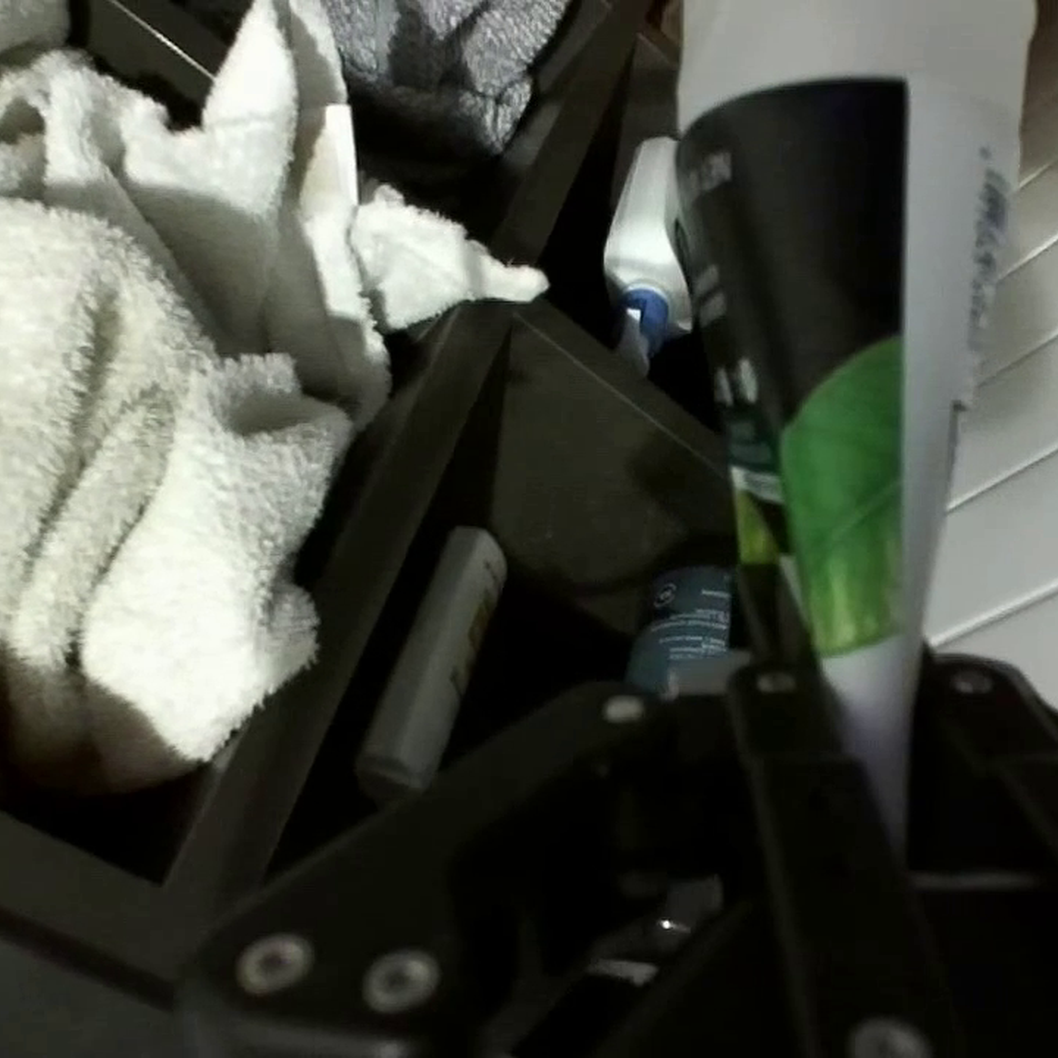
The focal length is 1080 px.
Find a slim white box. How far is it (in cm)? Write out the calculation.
Position in the image: (437, 663)
Endpoints: (400, 654), (467, 681)
Span in the image = sqrt((467 - 400)**2 + (681 - 654)**2) = 72 px
Actual span ~ 3.0 cm
Depth = focal length * actual span / span in the image = 1080 * 3.0 / 72 = 45.0 cm
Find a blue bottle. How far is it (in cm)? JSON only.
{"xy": [686, 625], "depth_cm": 42.5}
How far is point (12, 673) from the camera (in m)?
0.253
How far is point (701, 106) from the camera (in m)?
0.137
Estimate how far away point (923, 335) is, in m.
0.125
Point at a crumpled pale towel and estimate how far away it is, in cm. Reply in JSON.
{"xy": [49, 384], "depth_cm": 23.9}
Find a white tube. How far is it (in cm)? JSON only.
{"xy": [811, 279], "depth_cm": 12.6}
